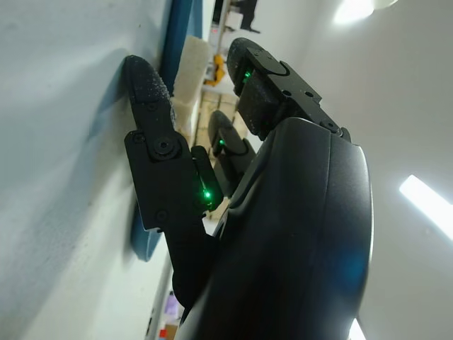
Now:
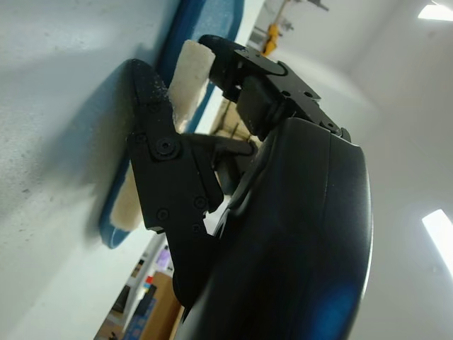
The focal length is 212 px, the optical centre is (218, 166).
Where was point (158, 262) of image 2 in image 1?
[167, 311]
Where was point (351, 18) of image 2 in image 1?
[281, 35]
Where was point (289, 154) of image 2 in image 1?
on the gripper
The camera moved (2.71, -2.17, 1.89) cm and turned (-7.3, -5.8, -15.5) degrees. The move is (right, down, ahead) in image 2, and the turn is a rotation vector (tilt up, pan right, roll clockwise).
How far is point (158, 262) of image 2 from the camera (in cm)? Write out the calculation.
Same point in image 1: (167, 311)
Lens distortion: small
Without the rotation = (167, 311) rotated by (7.3, 5.8, 15.5) degrees = (162, 258)
Shift in x = 162 − 158 = 4 px, too small to triangulate
Depth ≈ 155.7 cm
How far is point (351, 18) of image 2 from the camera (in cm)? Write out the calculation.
Same point in image 1: (281, 35)
Lens distortion: small
Without the rotation = (281, 35) rotated by (7.3, 5.8, 15.5) degrees = (354, 16)
Shift in x = 354 − 351 = 3 px, too small to triangulate
Depth ≈ 320.3 cm
